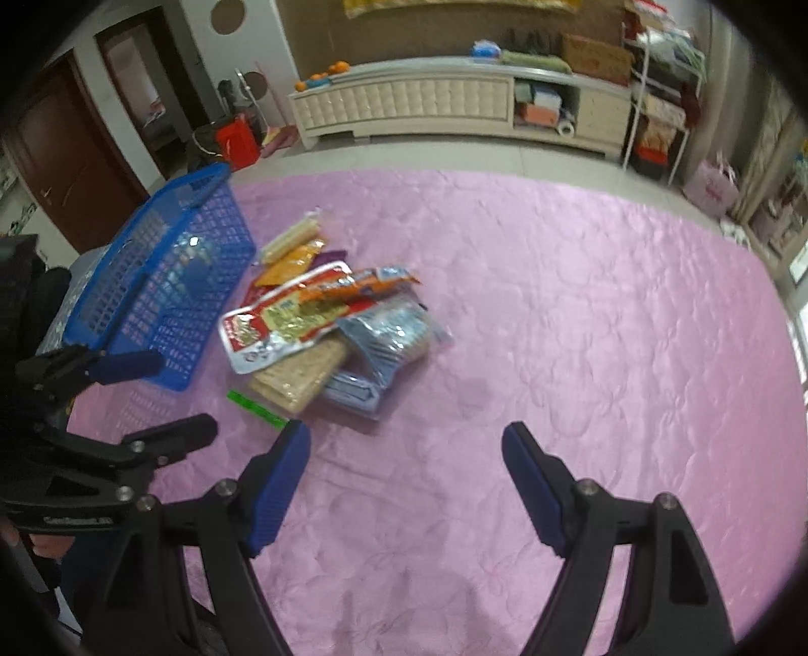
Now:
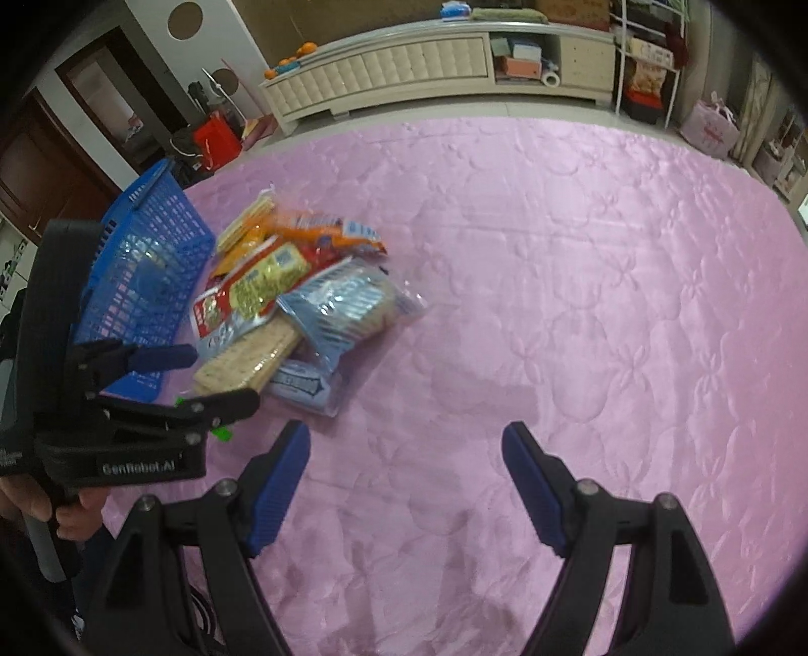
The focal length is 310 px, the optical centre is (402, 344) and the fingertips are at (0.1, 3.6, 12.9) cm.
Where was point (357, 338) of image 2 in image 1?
[406, 359]
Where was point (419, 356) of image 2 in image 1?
[449, 378]
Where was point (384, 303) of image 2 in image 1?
[427, 334]
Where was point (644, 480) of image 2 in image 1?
[616, 486]
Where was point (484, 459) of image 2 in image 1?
[496, 462]
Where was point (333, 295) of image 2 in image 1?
[387, 323]
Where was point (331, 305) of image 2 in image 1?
[386, 331]
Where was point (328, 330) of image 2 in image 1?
[381, 350]
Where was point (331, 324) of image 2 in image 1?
[385, 346]
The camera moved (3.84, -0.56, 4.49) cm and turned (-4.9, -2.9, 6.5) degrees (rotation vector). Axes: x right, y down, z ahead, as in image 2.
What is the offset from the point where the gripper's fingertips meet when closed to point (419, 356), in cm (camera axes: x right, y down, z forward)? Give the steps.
Same point in image 1: (449, 378)
Lens distortion: small
With the camera's turn undone = (449, 378) rotated by (4.9, 2.9, -6.5) degrees = (467, 345)
Shift in x = 467 - 419 = 48 px
Pixels from centre = 467 - 402 = 65 px
Depth = (focal length · move right - pixels from centre · move ahead) / shift = (310 · 3.84 - 65 · 4.49) / 48 = (1190.4 - 291.85) / 48 = 898.55 / 48 = 18.7 cm
Right of the camera = (x - centre x) · depth / focal length = (419 - 402) · 18.7 / 310 = 1.0 cm
Down from the camera = (y - centre y) · depth / focal length = (356 - 344) · 18.7 / 310 = 0.7 cm
Offset = (right, down, depth) - fingertips = (1.0, 0.7, 18.7) - (0.1, 3.6, 12.9) = (0.9, -2.9, 5.8) cm
Would the fingertips close on that exact spot? no
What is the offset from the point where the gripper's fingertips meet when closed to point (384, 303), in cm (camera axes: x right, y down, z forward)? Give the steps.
Same point in image 1: (427, 334)
Lens distortion: small
With the camera's turn undone = (427, 334) rotated by (4.9, 2.9, -6.5) degrees = (440, 304)
Shift in x = 440 - 384 = 56 px
Pixels from centre = 440 - 402 = 38 px
Depth = (focal length · move right - pixels from centre · move ahead) / shift = (310 · 3.84 - 38 · 4.49) / 56 = (1190.4 - 170.62) / 56 = 1019.78 / 56 = 18.2 cm
Right of the camera = (x - centre x) · depth / focal length = (384 - 402) · 18.2 / 310 = -1.1 cm
Down from the camera = (y - centre y) · depth / focal length = (303 - 344) · 18.2 / 310 = -2.4 cm
Offset = (right, down, depth) - fingertips = (-1.1, -2.4, 18.2) - (0.1, 3.6, 12.9) = (-1.2, -6.0, 5.3) cm
Would the fingertips close on that exact spot? no
